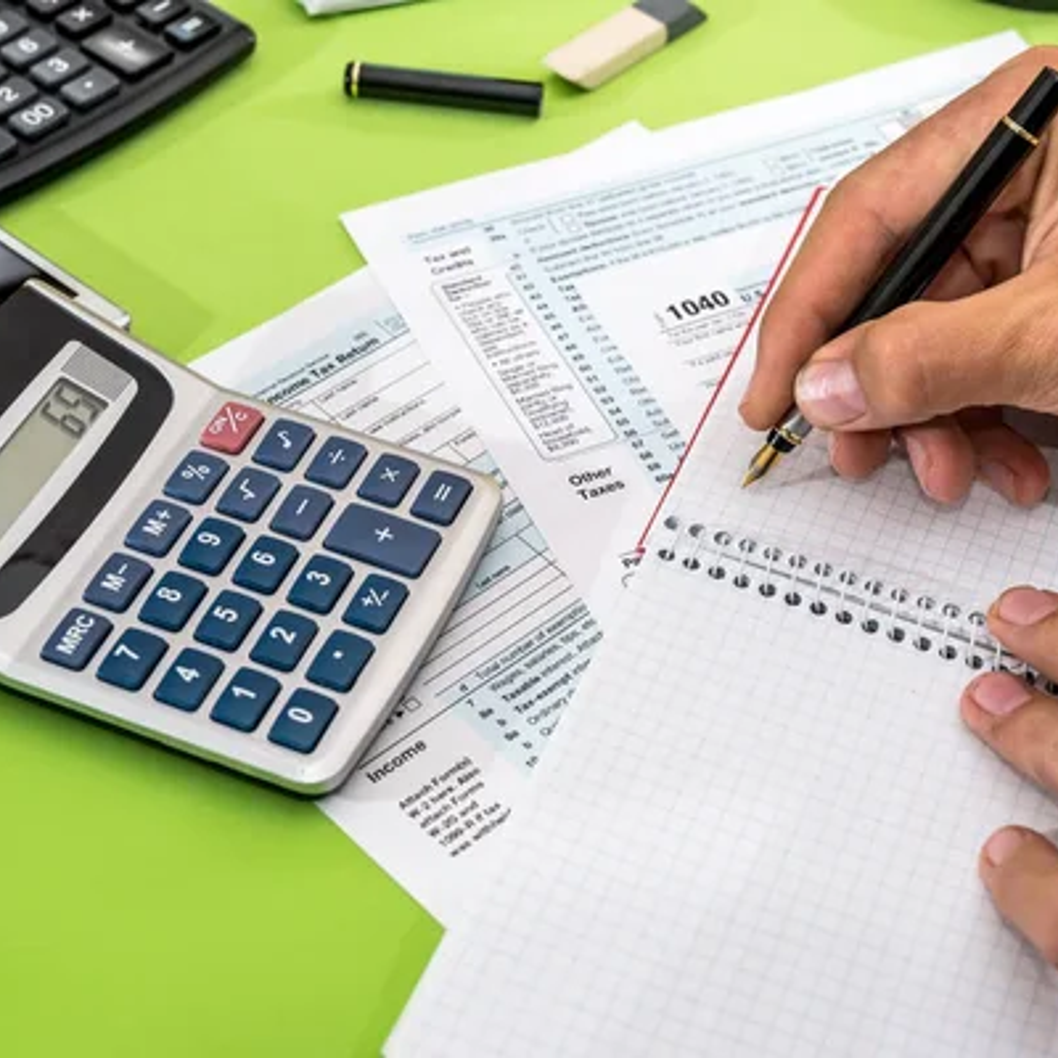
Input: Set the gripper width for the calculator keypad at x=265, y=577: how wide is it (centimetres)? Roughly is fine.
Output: 9 cm
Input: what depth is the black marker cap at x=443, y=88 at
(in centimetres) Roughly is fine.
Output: 62 cm
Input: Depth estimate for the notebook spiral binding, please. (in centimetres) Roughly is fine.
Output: 51 cm
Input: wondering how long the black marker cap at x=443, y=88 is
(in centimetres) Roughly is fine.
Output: 5 cm
